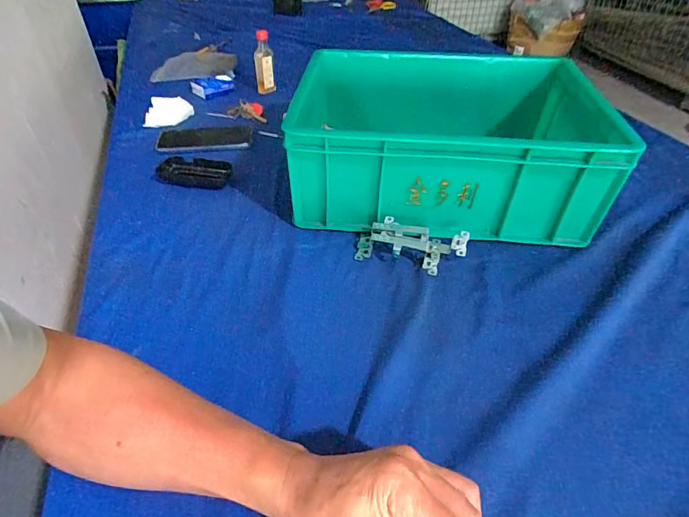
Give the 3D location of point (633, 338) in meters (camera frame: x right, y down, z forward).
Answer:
(0.299, 0.083, 0.441)

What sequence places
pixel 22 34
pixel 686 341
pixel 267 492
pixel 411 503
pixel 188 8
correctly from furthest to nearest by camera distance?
pixel 188 8, pixel 22 34, pixel 686 341, pixel 267 492, pixel 411 503

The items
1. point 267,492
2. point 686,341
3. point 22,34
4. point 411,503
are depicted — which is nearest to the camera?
point 411,503

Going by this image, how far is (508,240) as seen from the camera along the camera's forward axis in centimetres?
55.4

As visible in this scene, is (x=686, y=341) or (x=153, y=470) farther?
(x=686, y=341)

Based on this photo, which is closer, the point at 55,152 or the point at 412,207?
the point at 412,207

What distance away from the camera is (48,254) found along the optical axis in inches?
37.84

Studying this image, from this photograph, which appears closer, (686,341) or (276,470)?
(276,470)

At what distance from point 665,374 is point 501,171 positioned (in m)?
0.259

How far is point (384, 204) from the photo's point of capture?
0.534 meters

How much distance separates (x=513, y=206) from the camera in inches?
20.54

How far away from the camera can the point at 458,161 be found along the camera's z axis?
0.478 metres

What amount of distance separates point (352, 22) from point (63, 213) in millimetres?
1052

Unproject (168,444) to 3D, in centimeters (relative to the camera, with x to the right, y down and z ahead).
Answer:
(-12.8, 13.5, 30.0)

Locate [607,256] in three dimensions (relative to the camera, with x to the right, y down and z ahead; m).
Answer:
(0.333, -0.002, 0.537)

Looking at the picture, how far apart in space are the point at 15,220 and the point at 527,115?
1.006 meters

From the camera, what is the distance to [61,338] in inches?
12.87

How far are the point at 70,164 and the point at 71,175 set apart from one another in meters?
0.028

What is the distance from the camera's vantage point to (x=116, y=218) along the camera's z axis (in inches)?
22.02

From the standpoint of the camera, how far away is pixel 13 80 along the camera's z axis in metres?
0.887

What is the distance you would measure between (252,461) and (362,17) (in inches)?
57.23

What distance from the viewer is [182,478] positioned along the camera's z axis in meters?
0.299

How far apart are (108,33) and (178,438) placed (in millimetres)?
1620
